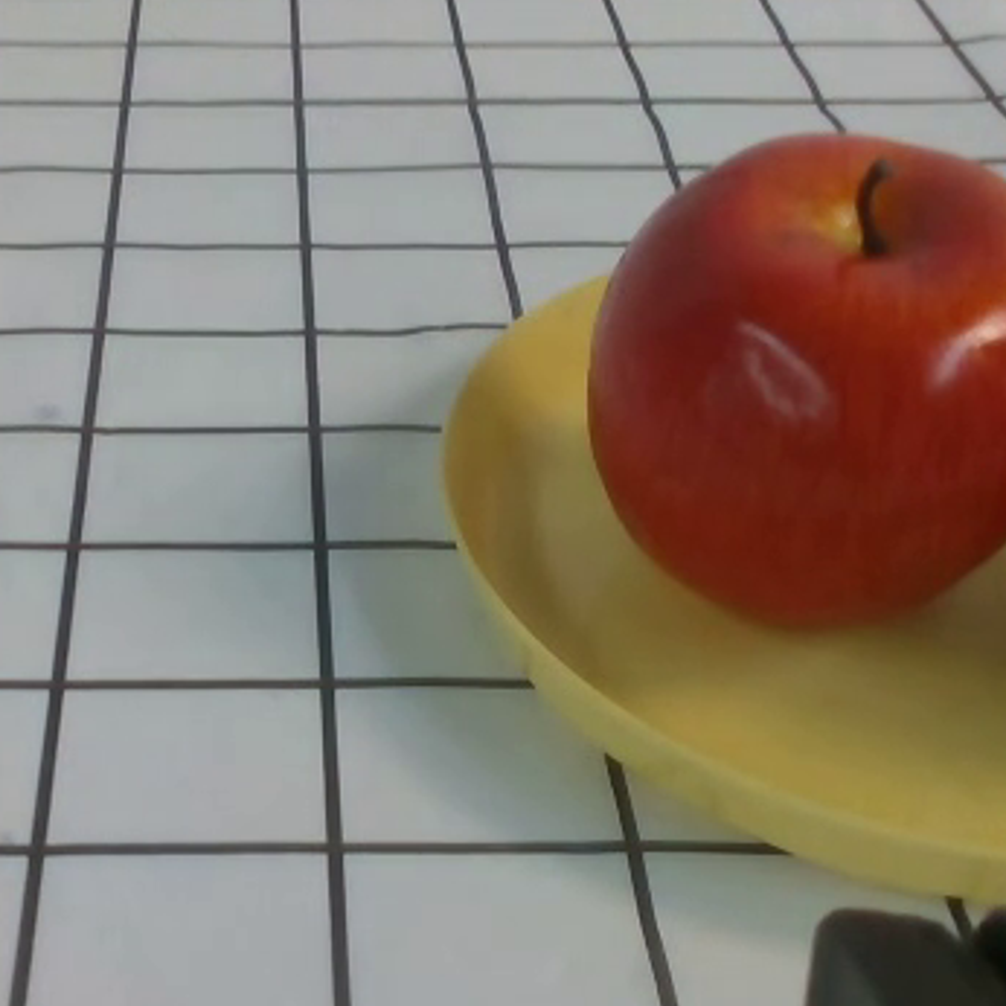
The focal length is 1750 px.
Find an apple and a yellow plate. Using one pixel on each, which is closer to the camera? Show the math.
Apple: at (841, 379), depth ≈ 26.6 cm
Yellow plate: at (984, 748), depth ≈ 29.4 cm
Depths: 26.6 < 29.4
Closer: apple
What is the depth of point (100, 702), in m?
0.31
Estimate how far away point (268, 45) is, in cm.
52.0
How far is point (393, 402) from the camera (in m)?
0.38
